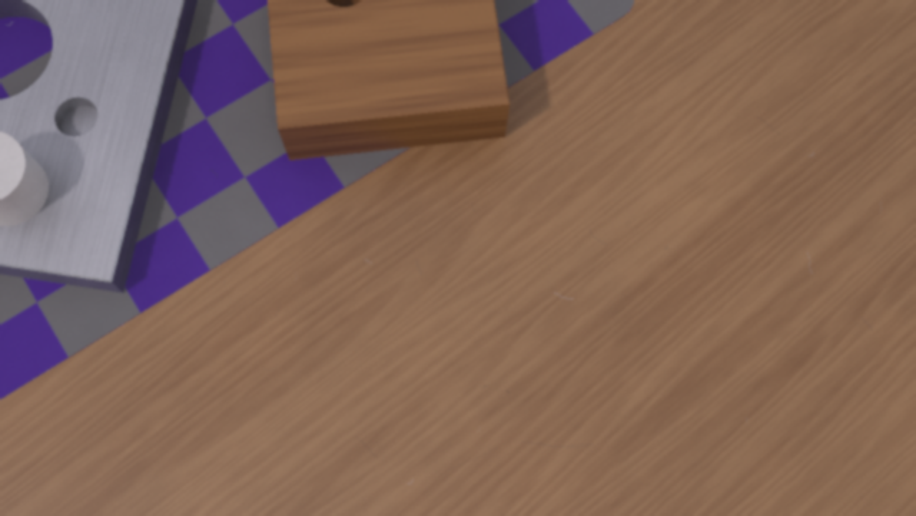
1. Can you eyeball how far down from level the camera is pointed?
73 deg.
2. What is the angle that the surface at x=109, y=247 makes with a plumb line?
89 deg.
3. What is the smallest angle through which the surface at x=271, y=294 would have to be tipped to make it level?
0 deg.
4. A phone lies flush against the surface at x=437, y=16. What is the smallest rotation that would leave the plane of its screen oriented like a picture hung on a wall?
90 deg.
